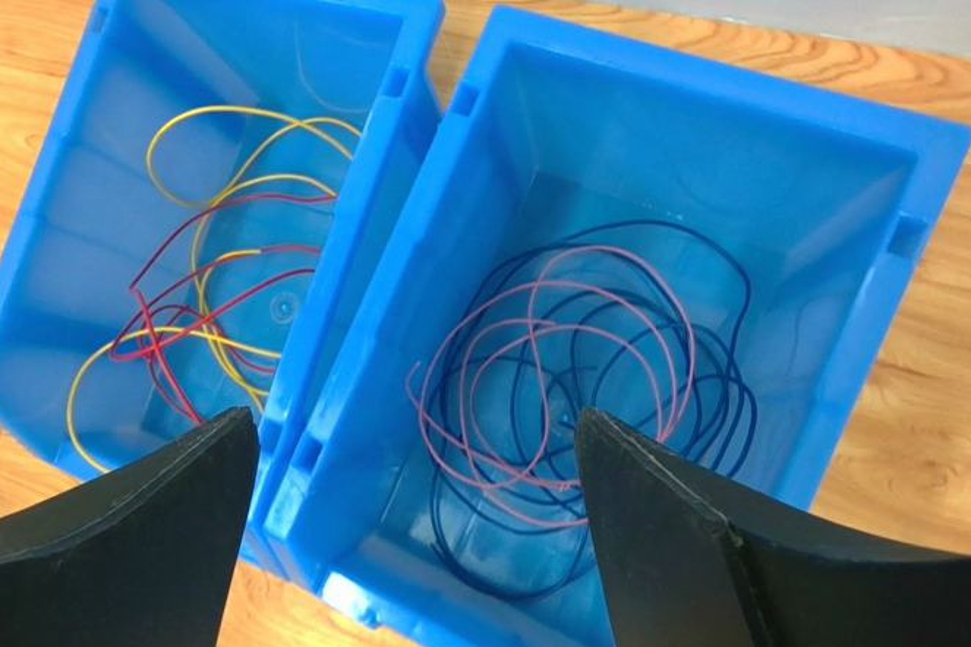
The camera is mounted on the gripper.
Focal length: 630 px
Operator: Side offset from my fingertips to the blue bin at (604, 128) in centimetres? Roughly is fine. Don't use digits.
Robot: Seven centimetres to the right
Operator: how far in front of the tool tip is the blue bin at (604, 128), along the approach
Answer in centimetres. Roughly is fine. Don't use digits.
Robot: Fourteen centimetres
